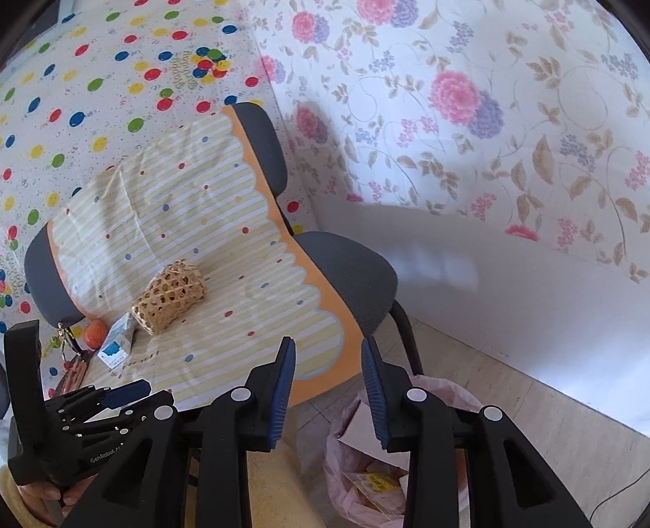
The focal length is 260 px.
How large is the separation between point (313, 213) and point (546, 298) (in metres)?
0.849

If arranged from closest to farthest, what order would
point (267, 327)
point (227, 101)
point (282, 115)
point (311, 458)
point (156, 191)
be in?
point (267, 327)
point (156, 191)
point (311, 458)
point (227, 101)
point (282, 115)

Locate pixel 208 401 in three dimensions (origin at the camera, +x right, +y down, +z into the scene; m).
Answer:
(-0.137, 0.158, 0.251)

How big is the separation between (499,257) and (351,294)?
38.4 centimetres

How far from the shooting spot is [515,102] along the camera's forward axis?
0.285 meters

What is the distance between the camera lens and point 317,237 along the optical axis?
50.8cm

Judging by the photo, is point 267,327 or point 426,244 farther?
point 426,244

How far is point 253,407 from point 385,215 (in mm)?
696

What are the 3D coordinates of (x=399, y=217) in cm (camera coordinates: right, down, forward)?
(20.0, -12.7, 67.4)

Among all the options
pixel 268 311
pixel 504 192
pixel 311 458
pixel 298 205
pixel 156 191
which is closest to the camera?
pixel 268 311

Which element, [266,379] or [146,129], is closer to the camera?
[266,379]

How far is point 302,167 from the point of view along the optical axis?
89.9 cm

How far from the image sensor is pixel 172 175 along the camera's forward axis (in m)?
0.472

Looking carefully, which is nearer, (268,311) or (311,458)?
(268,311)

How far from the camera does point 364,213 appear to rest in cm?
78.0

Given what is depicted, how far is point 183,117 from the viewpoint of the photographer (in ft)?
2.018

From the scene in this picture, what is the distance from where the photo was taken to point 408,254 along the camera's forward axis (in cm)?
72.3

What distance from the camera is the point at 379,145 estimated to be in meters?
0.591

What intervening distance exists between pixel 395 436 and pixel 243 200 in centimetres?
55.4

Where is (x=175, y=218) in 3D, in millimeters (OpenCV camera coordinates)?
(-321, -103, 490)

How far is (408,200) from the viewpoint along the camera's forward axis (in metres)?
0.617

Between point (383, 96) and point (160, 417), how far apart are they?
0.637 meters

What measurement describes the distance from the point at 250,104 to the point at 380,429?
0.649 m
